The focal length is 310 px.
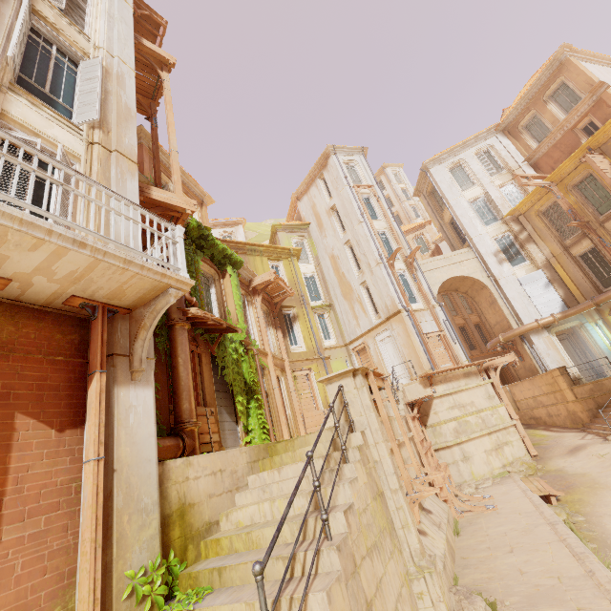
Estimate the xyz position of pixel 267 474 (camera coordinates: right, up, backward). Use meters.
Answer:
(-0.74, -3.30, -5.98)

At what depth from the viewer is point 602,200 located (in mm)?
18375

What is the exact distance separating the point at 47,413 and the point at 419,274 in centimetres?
2177

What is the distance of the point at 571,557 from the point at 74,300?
10289mm

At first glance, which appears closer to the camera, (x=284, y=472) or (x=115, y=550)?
(x=115, y=550)

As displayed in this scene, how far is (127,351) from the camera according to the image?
15.4 feet

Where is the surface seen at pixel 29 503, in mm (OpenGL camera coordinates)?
(-3043, -2181, -3363)

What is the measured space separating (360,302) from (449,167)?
14.7 m

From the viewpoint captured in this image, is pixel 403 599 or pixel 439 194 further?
pixel 439 194

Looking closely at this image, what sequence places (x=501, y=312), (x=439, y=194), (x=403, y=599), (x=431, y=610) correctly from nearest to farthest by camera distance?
1. (x=403, y=599)
2. (x=431, y=610)
3. (x=501, y=312)
4. (x=439, y=194)

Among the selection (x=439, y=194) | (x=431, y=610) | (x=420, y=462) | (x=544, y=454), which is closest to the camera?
(x=431, y=610)

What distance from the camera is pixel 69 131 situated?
608 centimetres

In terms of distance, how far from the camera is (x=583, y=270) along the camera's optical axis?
1944 centimetres

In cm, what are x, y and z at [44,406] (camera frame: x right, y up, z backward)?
(-329, -127, -385)

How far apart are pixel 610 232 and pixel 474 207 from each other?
8.74m

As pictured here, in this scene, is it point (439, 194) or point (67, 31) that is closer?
point (67, 31)

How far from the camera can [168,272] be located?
4.51 m

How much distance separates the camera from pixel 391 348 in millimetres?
20531

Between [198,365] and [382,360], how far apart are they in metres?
14.0

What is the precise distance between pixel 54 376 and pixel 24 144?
2861 mm

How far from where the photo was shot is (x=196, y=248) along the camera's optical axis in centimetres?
1294

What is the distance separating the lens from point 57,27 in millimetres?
7148

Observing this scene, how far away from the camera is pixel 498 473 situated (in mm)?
14039
